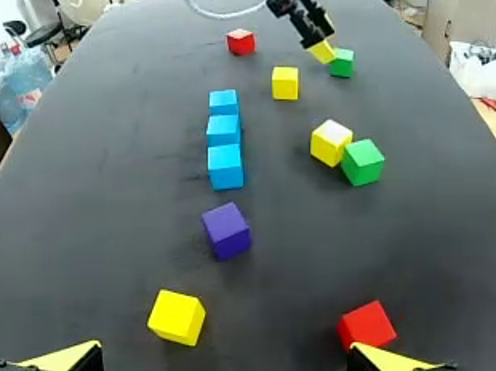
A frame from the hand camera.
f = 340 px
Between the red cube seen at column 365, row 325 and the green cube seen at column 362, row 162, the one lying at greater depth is the green cube.
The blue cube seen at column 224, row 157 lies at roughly 30.9 cm from the camera.
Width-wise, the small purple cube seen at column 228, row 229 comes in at 3.1 cm.
